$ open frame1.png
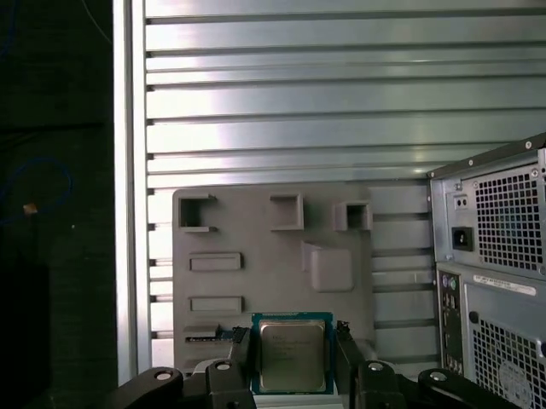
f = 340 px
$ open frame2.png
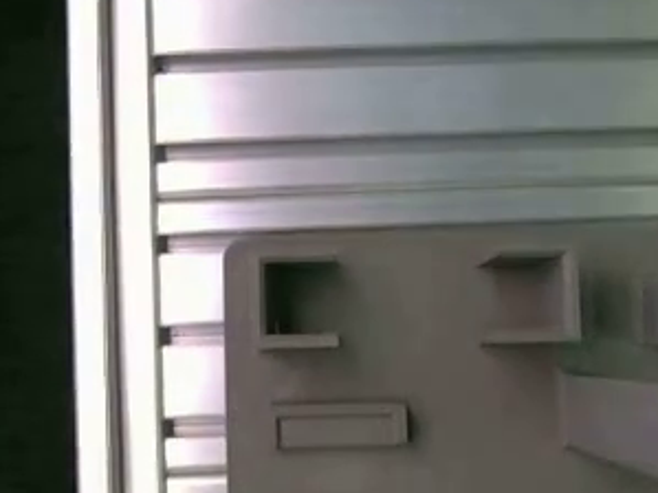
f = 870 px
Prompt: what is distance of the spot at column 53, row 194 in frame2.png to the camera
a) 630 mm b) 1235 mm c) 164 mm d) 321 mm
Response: b) 1235 mm

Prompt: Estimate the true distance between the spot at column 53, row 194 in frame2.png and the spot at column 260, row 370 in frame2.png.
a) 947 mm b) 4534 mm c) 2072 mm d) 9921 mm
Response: a) 947 mm

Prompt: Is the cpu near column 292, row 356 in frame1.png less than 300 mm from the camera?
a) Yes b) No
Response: a) Yes

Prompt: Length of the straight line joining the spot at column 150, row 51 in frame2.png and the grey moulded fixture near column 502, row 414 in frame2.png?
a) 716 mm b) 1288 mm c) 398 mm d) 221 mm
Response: d) 221 mm

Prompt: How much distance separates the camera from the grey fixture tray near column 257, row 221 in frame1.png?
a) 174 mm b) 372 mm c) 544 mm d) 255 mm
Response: b) 372 mm

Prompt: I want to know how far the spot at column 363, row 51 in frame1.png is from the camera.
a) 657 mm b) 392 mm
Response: b) 392 mm

